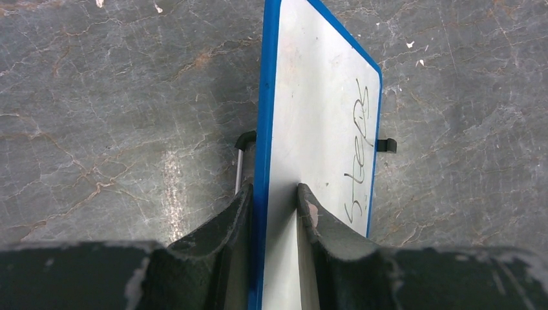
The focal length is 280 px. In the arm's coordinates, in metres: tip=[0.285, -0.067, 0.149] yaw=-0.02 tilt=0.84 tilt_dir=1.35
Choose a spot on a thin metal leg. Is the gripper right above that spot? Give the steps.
Thin metal leg: at (240, 152)
Where the gripper would land: (274, 190)
Offset right in the image ~ -0.006 m
Offset up in the image ~ 0.015 m
Image right, in the arm's axes = (cos(yaw), sin(yaw)) = (cos(-0.02), sin(-0.02)) = (1.000, -0.020)
Image up, in the arm's axes = (-sin(yaw), cos(yaw)) = (0.020, 1.000)
Move = offset right * image right + offset up * image up = -0.006 * (1.000, -0.020) + 0.015 * (0.020, 1.000) = (-0.006, 0.015) m
Target = tip + move = (0.285, -0.067) + (-0.006, 0.015) = (0.279, -0.052) m
Distance to move = sqrt((-0.006)**2 + 0.015**2) = 0.016 m
Lined up (within 0.02 m)? 0.016 < 0.02, so yes
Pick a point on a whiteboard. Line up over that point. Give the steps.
Whiteboard: at (320, 72)
Where the gripper would land: (274, 190)
Offset right in the image ~ 0.028 m
Offset up in the image ~ 0.065 m
Image right, in the arm's axes = (cos(yaw), sin(yaw)) = (cos(-0.02), sin(-0.02)) = (1.000, -0.020)
Image up, in the arm's axes = (-sin(yaw), cos(yaw)) = (0.020, 1.000)
Move = offset right * image right + offset up * image up = 0.028 * (1.000, -0.020) + 0.065 * (0.020, 1.000) = (0.029, 0.064) m
Target = tip + move = (0.285, -0.067) + (0.029, 0.064) = (0.314, -0.003) m
Distance to move = sqrt(0.029**2 + 0.064**2) = 0.070 m
Lined up to begin with (within 0.02 m)? 0.070 >= 0.02, so no
